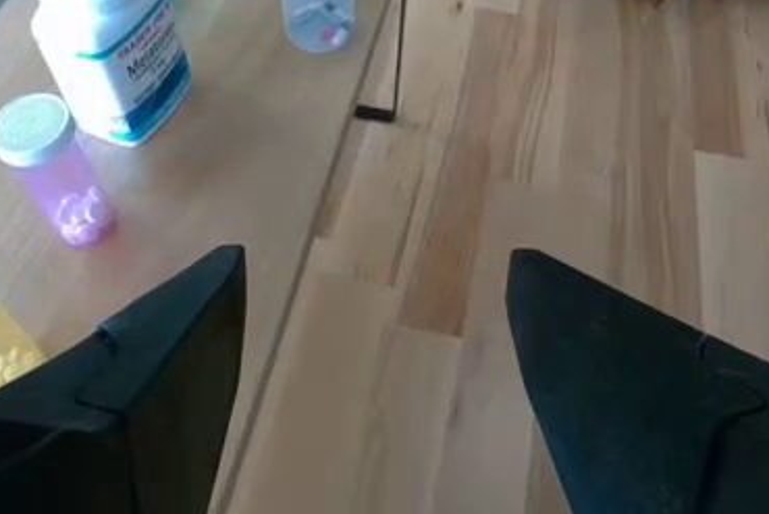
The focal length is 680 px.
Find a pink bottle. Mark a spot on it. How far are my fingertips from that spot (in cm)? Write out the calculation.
Where the fingertips would meet: pixel (391, 282), depth ≈ 11.0 cm
Pink bottle: pixel (30, 134), depth ≈ 21.7 cm
Forward = object depth - fingertip depth = 21.7 - 11.0 = 10.7 cm
Right of the fingertips ≈ -10.7 cm
Down from the fingertips ≈ -2.9 cm
Distance = sqrt(forward^2 + right^2 + down^2) = sqrt(10.7^2 + (-10.7)^2 + (-2.9)^2) = 15.4 cm
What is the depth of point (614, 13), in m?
0.540
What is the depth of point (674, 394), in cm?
6.5
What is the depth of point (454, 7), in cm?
55.1
